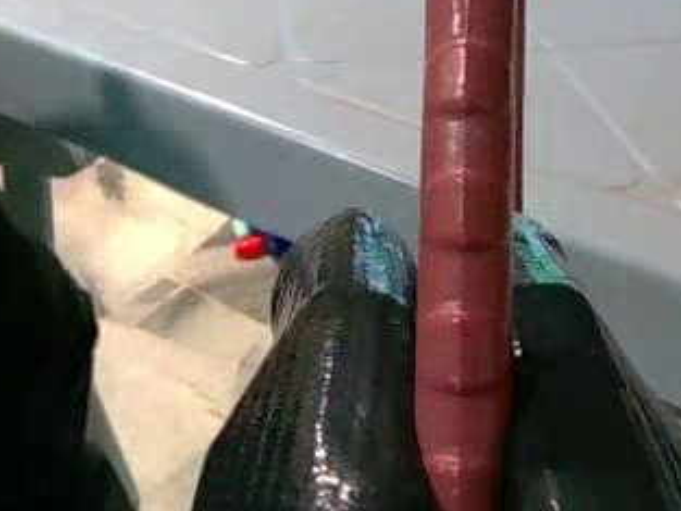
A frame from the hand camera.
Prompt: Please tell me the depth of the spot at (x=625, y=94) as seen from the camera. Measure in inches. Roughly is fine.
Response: ~14in

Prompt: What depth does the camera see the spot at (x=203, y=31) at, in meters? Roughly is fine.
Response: ~0.38m

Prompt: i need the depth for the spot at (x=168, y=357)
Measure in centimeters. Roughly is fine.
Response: ~126cm

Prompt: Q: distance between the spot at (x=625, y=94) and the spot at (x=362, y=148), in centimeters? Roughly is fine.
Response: ~13cm

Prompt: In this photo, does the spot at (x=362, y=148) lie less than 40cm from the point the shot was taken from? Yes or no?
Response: Yes

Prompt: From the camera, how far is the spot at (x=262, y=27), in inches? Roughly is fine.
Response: ~15in

